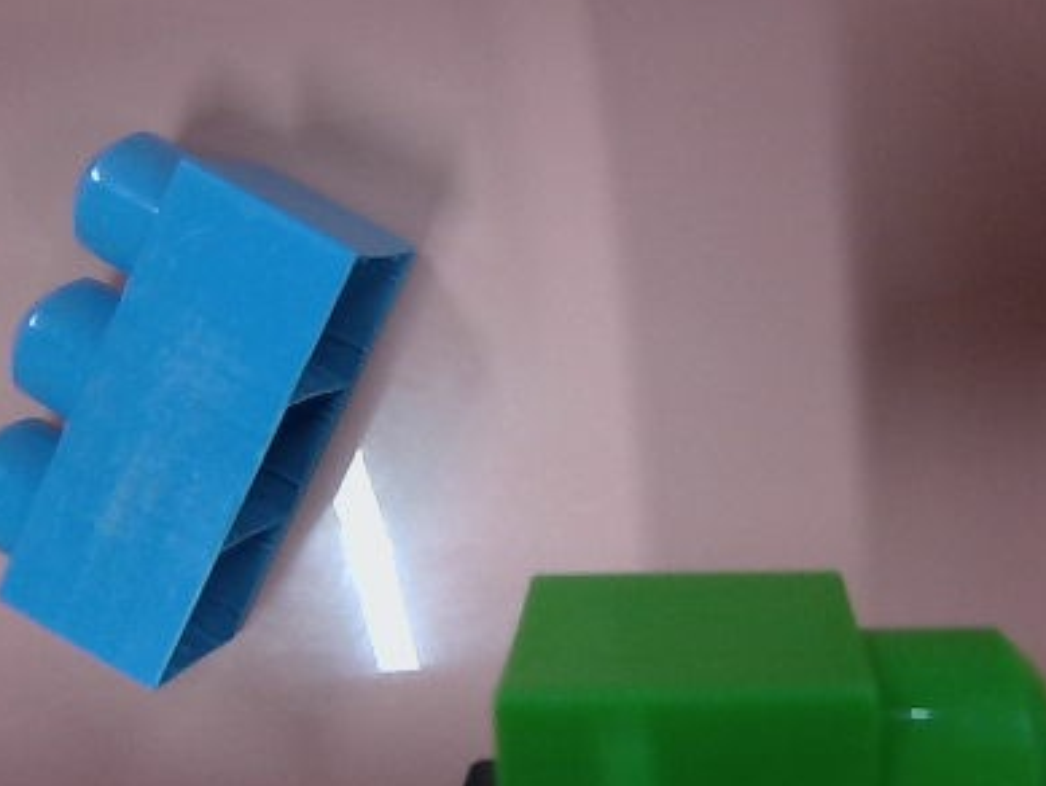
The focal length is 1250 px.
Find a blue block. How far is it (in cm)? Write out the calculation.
Position in the image: (200, 380)
Opposite edges: (54, 631), (269, 173)
Apparent size = √((269 - 54)² + (631 - 173)²) = 506 px
True size ≈ 9.8 cm
Depth = focal length · true size / apparent size = 1250 · 9.8 / 506 = 24.2 cm
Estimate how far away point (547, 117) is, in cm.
25.4
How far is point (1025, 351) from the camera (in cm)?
24.9
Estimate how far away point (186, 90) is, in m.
0.26
